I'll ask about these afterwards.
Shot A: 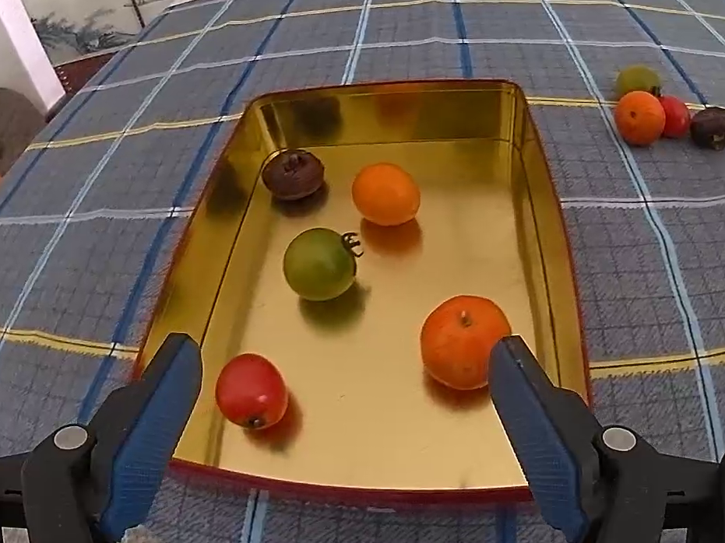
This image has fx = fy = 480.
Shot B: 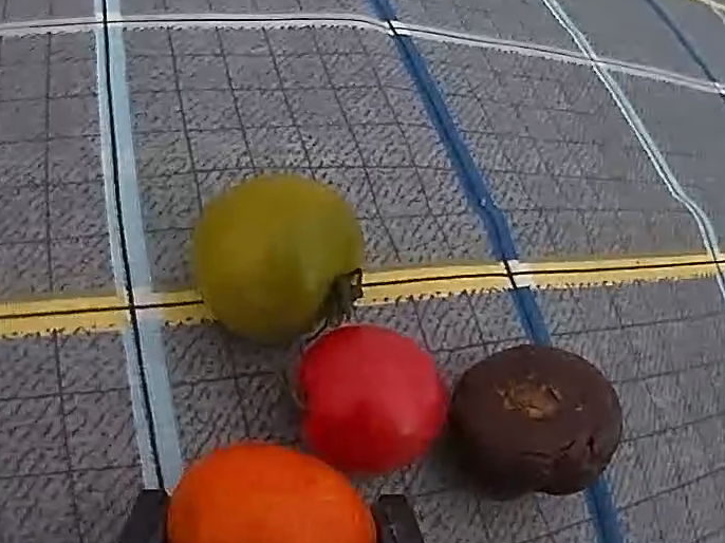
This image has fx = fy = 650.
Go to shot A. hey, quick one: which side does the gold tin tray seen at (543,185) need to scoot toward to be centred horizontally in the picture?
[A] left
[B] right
[A]
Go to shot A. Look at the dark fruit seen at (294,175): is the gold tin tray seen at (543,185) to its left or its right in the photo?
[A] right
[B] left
[A]
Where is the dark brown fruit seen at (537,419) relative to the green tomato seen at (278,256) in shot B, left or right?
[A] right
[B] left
[A]
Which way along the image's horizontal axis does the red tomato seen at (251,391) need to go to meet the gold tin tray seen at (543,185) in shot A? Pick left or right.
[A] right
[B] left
[A]
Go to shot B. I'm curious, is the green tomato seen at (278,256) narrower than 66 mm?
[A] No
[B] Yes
[B]
